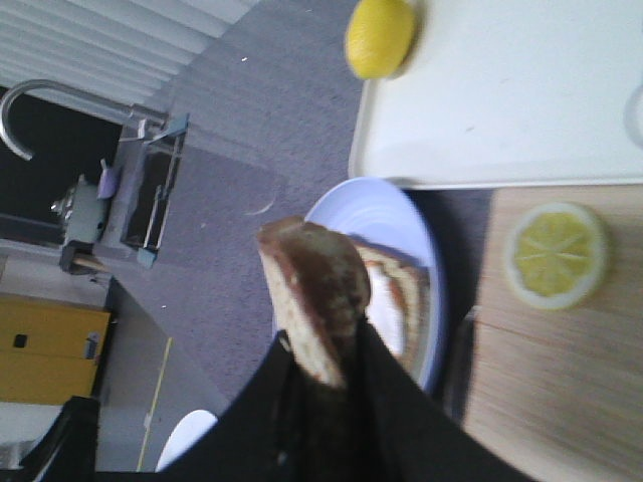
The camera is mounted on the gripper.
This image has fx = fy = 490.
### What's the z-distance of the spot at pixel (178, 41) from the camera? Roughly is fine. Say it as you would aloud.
One thousand one hundred nineteen millimetres

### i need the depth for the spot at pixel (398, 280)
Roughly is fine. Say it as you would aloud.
Three hundred forty millimetres

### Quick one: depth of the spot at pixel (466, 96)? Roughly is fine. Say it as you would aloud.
Three hundred seventy millimetres

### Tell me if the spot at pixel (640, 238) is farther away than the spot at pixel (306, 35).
Nope

